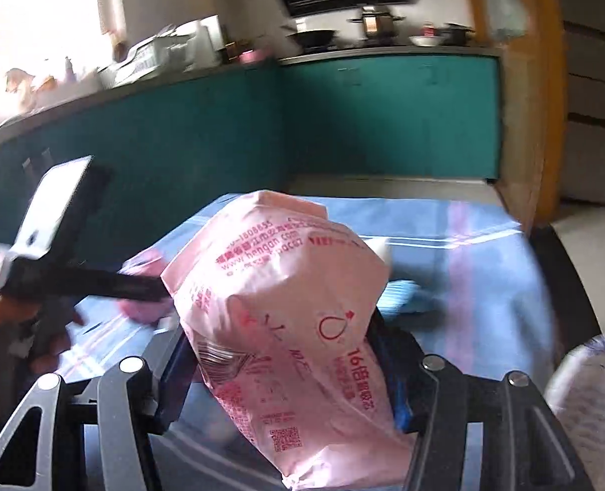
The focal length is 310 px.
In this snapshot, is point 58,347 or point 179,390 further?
point 58,347

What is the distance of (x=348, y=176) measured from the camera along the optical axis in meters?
1.884

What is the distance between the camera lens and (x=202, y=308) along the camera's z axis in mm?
86

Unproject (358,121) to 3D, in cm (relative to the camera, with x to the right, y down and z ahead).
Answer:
(33.4, -71.1, 166.1)

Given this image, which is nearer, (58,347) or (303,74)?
(58,347)

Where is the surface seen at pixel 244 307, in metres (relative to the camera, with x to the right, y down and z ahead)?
(-0.015, 0.017, 0.081)

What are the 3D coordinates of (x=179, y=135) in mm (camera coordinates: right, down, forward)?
(-448, -400, 1006)

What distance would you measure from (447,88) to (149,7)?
1.779 metres

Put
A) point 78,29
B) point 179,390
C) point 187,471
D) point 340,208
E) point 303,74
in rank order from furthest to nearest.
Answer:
point 303,74
point 78,29
point 340,208
point 187,471
point 179,390

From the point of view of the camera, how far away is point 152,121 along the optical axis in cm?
87.8

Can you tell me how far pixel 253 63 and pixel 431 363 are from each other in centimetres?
166.1

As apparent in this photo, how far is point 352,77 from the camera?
5.004 ft

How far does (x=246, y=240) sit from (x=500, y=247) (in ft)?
1.065

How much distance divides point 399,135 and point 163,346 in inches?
70.06

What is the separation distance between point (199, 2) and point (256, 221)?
234.1cm

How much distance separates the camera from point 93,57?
1.052 m

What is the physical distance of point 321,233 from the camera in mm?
94

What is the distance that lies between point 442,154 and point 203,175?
1.307m

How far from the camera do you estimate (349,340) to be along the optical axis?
88 mm

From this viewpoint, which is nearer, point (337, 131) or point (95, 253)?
point (95, 253)

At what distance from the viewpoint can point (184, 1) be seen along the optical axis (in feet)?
4.743

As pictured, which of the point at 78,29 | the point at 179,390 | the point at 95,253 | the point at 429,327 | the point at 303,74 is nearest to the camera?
the point at 179,390

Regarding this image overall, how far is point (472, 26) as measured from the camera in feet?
4.646
